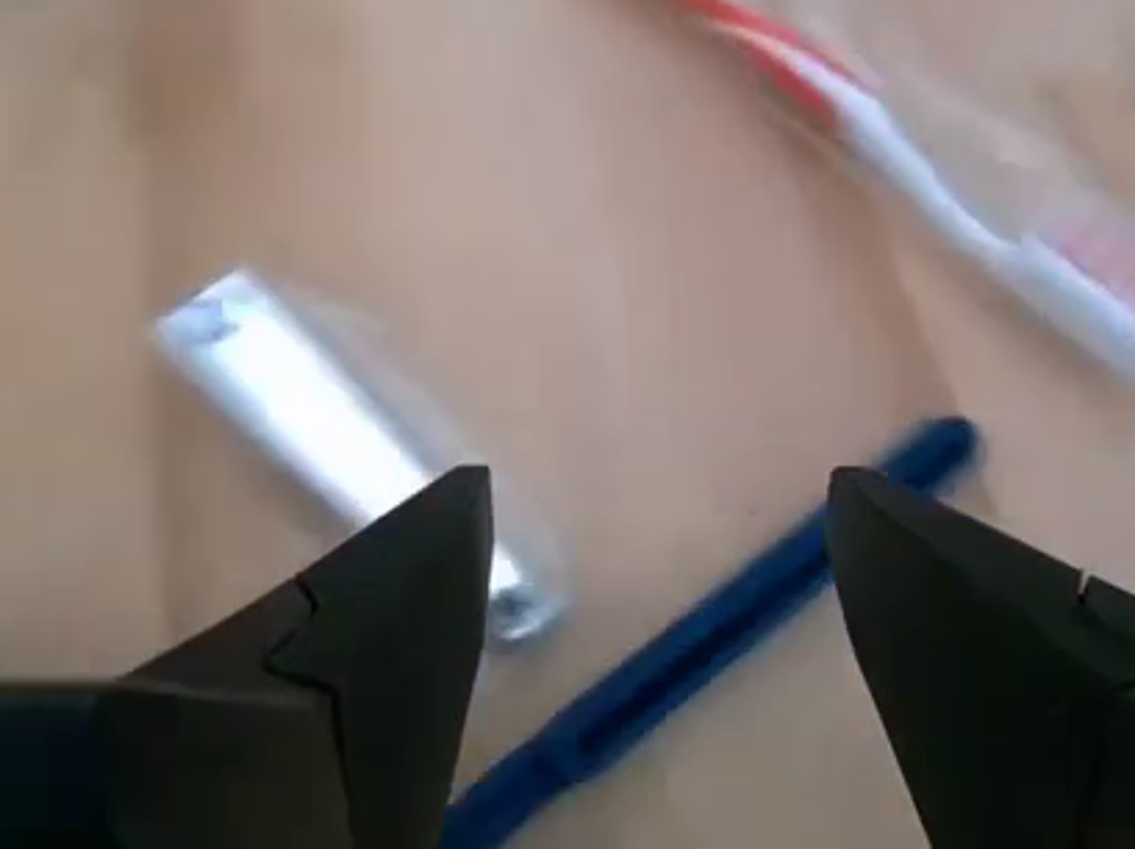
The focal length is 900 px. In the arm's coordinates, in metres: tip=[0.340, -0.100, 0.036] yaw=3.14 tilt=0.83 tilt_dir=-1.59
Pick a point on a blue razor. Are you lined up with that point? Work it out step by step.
Blue razor: at (731, 650)
Spot straight below the gripper: (643, 596)
Error right in the image ≈ 0.013 m
Error up in the image ≈ -0.010 m
Image right, in the arm's axes = (cos(yaw), sin(yaw)) = (cos(3.14), sin(3.14)) = (-1.000, 0.002)
Image up, in the arm's axes = (-sin(yaw), cos(yaw)) = (-0.002, -1.000)
Move = error right · image right + error up · image up = 0.013 · (-1.000, 0.002) + (-0.010) · (-0.002, -1.000) = (-0.013, 0.010) m
Target = tip + move = (0.340, -0.100) + (-0.013, 0.010) = (0.327, -0.090) m
Length of the move = √((-0.013)² + 0.010²) = 0.016 m
Lined up (within 0.02 m)? 0.016 < 0.02, so yes
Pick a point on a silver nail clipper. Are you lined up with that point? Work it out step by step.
Silver nail clipper: at (334, 428)
Spot straight below the gripper: (643, 596)
Error right in the image ≈ -0.050 m
Error up in the image ≈ 0.024 m
Image right, in the arm's axes = (cos(yaw), sin(yaw)) = (cos(3.14), sin(3.14)) = (-1.000, 0.002)
Image up, in the arm's axes = (-sin(yaw), cos(yaw)) = (-0.002, -1.000)
Move = error right · image right + error up · image up = -0.050 · (-1.000, 0.002) + 0.024 · (-0.002, -1.000) = (0.050, -0.024) m
Target = tip + move = (0.340, -0.100) + (0.050, -0.024) = (0.390, -0.124) m
Length of the move = √(0.050² + (-0.024)²) = 0.055 m
Lined up (within 0.02 m)? 0.055 ≥ 0.02, so no
